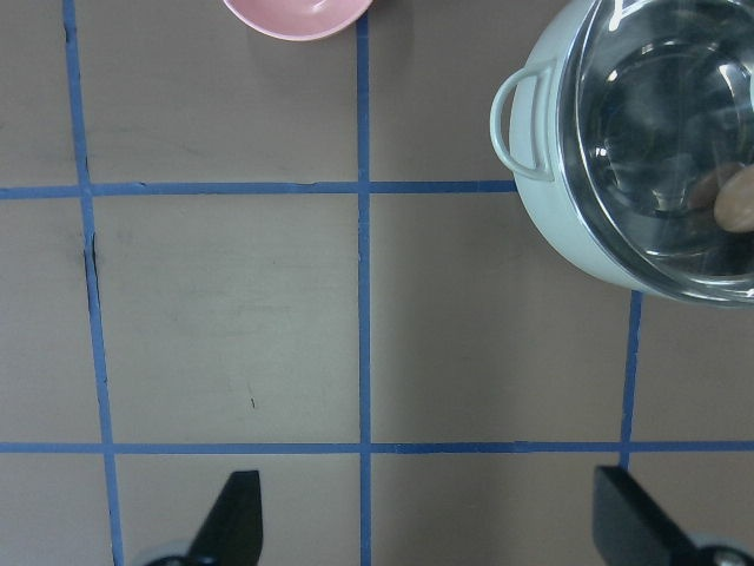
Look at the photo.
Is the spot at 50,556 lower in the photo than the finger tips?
yes
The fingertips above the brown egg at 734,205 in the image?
no
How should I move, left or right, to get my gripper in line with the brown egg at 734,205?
right
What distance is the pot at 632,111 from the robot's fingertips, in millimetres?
361
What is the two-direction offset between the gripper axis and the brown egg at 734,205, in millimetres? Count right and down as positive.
[245, -90]
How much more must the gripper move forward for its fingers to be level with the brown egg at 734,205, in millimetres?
245
